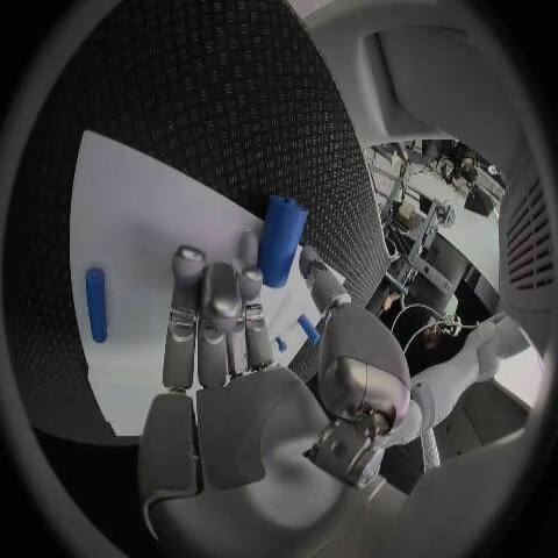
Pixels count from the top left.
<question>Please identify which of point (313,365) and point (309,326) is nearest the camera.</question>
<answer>point (309,326)</answer>
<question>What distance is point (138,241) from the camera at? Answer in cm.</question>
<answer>8.3 centimeters</answer>
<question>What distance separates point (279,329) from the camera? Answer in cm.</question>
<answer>23.8 centimeters</answer>
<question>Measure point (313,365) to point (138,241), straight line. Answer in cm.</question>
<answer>60.2 centimeters</answer>
